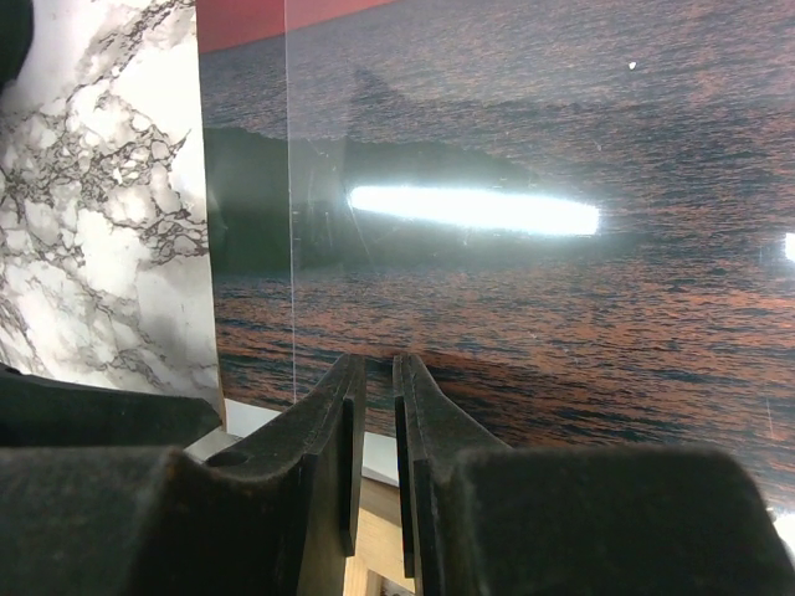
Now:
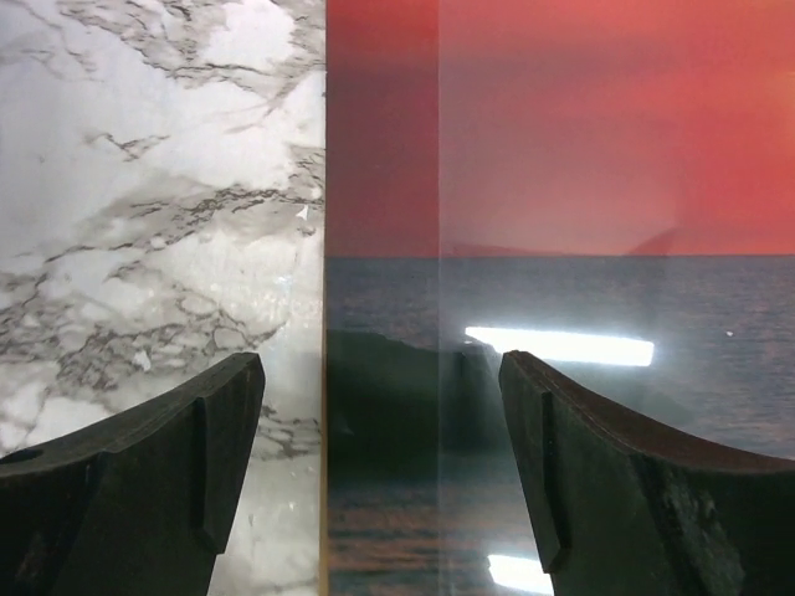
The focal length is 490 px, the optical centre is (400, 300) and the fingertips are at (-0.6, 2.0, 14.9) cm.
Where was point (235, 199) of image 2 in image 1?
[153, 16]
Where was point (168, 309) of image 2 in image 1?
[126, 129]
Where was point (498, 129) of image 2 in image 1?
out of view
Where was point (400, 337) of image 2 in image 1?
[258, 128]
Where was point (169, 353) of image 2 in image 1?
[130, 167]
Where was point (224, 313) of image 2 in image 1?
[155, 127]
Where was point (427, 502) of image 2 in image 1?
[284, 298]
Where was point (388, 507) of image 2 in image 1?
[255, 300]
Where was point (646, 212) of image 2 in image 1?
out of view
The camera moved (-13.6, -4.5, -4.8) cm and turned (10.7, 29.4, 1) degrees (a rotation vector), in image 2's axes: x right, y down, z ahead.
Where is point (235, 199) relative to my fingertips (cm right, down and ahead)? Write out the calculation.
Same point in image 1: (153, 16)
Lens distortion: small
Corrected for the turn = (153, 16) rotated by (-10.7, -29.4, -1) degrees = (-266, 21)
Parallax in x = -266 - 235 = -501 px
Pixels from centre = -266 - 400 = -666 px
Depth = (focal length × move right - pixels from centre × move ahead) / parallax = (490 × (-13.6) - (-666) × (-4.8)) / (-501) = (-6664 - 3196.8) / (-501) = -9860.8 / (-501) = 19.7 cm
Right of the camera = (x - centre x) × depth / focal length = (235 - 400) × 19.7 / 490 = -6.6 cm
Down from the camera = (y - centre y) × depth / focal length = (199 - 300) × 19.7 / 490 = -4.1 cm
Offset = (right, down, depth) - fingertips = (-6.6, -4.1, 19.7) - (-0.6, 2.0, 14.9) = (-6.0, -6.1, 4.8) cm
Between the fingers? no
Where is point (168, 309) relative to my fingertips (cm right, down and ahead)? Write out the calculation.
Same point in image 1: (126, 129)
Lens distortion: small
Corrected for the turn = (126, 129) rotated by (-10.7, -29.4, -1) degrees = (-361, 164)
Parallax in x = -361 - 168 = -529 px
Pixels from centre = -361 - 400 = -761 px
Depth = (focal length × move right - pixels from centre × move ahead) / parallax = (490 × (-13.6) - (-761) × (-4.8)) / (-529) = (-6664 - 3652.8) / (-529) = -10316.8 / (-529) = 19.5 cm
Right of the camera = (x - centre x) × depth / focal length = (168 - 400) × 19.5 / 490 = -9.2 cm
Down from the camera = (y - centre y) × depth / focal length = (309 - 300) × 19.5 / 490 = 0.4 cm
Offset = (right, down, depth) - fingertips = (-9.2, 0.4, 19.5) - (-0.6, 2.0, 14.9) = (-8.6, -1.6, 4.6) cm
Between the fingers? no
